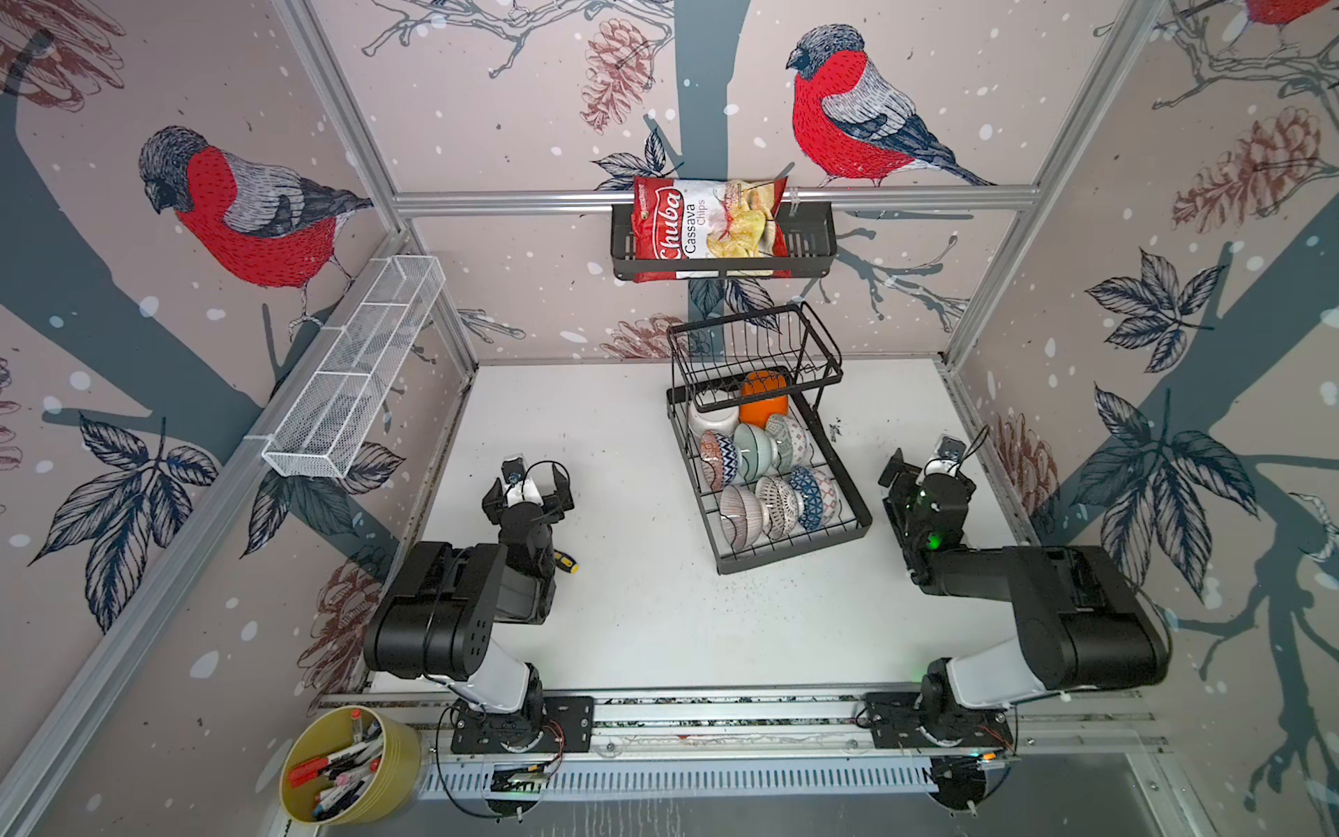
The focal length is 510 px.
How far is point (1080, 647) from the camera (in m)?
0.445
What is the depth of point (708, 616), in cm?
85.5
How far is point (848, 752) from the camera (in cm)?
72.5
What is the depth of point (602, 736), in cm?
74.0
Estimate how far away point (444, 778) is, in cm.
70.5
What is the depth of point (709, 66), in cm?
81.7
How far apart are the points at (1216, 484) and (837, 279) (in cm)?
68.7
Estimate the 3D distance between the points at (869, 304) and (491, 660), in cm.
102.4
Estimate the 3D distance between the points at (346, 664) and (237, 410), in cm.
45.5
